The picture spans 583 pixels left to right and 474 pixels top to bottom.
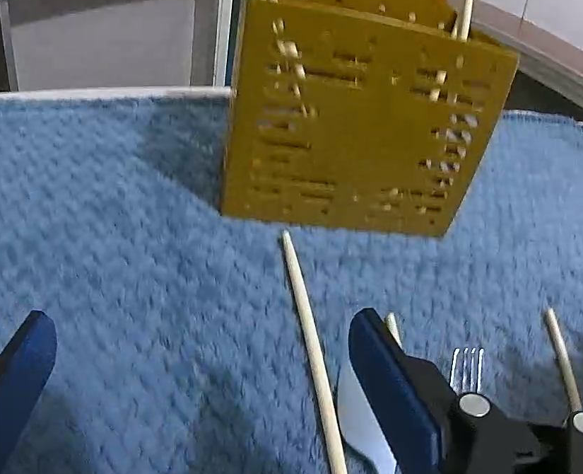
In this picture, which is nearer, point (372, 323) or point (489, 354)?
point (372, 323)

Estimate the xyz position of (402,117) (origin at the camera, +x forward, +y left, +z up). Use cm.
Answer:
(22.0, -6.0, 6.1)

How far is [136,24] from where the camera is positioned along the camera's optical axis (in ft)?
3.187

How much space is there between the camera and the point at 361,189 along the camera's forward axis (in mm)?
250

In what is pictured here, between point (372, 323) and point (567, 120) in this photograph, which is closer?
point (372, 323)

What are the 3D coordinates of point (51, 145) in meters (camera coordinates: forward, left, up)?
(0.270, 0.167, 0.064)

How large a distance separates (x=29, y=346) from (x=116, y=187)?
18.1 centimetres

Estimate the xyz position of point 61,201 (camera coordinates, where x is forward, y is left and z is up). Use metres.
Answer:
(0.232, 0.135, 0.020)

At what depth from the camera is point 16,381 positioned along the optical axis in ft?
0.257

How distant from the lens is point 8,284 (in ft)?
0.599

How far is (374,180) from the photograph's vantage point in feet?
0.808

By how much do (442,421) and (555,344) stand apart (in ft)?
0.685

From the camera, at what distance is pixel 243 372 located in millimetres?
184

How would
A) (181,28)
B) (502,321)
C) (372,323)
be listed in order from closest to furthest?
(372,323) → (502,321) → (181,28)

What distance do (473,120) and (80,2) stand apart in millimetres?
943

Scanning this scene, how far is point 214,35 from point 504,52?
1.096 metres

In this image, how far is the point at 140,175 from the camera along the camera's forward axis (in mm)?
265

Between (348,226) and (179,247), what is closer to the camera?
(179,247)

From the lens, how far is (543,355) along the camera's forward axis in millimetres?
225

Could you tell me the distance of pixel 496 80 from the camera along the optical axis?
209 millimetres

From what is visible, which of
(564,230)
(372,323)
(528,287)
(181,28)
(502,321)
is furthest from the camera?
(181,28)

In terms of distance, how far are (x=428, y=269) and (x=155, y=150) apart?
0.197 metres

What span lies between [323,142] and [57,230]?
0.153m
